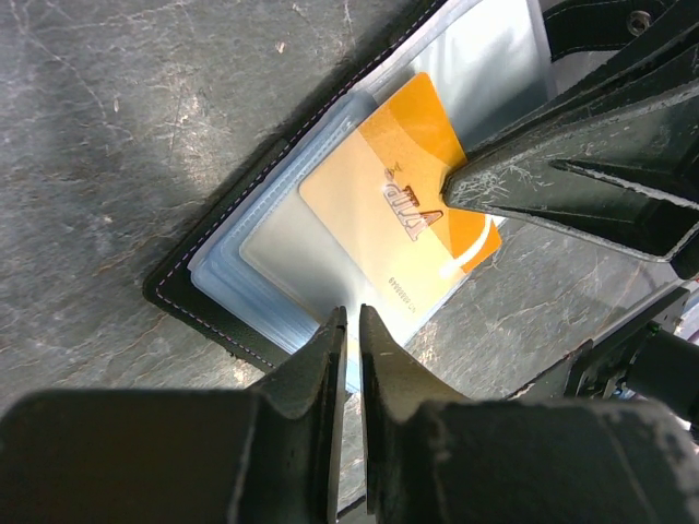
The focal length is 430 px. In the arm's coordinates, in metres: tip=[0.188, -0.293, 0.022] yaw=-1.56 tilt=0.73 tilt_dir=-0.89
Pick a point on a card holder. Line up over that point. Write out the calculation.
Card holder: at (168, 288)
Spot straight below the gripper: (327, 301)
Gap right in the image ≈ -0.055 m
Gap up in the image ≈ 0.025 m
Image right, in the arm's axes = (cos(yaw), sin(yaw)) = (cos(-1.56), sin(-1.56)) = (0.011, -1.000)
Image up, in the arm's axes = (-sin(yaw), cos(yaw)) = (1.000, 0.011)
Move = gap right * image right + gap up * image up = -0.055 * (0.011, -1.000) + 0.025 * (1.000, 0.011) = (0.024, 0.055) m
New position = tip + move = (0.188, -0.293) + (0.024, 0.055) = (0.212, -0.238) m
Length of the move = sqrt(0.024^2 + 0.055^2) = 0.060 m
Lined up to begin with (within 0.02 m)? 0.060 >= 0.02, so no
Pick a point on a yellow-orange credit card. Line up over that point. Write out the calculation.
Yellow-orange credit card: at (372, 191)
Spot straight below the gripper: (327, 301)
Gap right in the image ≈ 0.012 m
Gap up in the image ≈ 0.043 m
Image right, in the arm's axes = (cos(yaw), sin(yaw)) = (cos(-1.56), sin(-1.56)) = (0.011, -1.000)
Image up, in the arm's axes = (-sin(yaw), cos(yaw)) = (1.000, 0.011)
Move = gap right * image right + gap up * image up = 0.012 * (0.011, -1.000) + 0.043 * (1.000, 0.011) = (0.043, -0.012) m
New position = tip + move = (0.188, -0.293) + (0.043, -0.012) = (0.231, -0.305) m
Length of the move = sqrt(0.043^2 + (-0.012)^2) = 0.045 m
Lined up to begin with (within 0.02 m)? 0.045 >= 0.02, so no
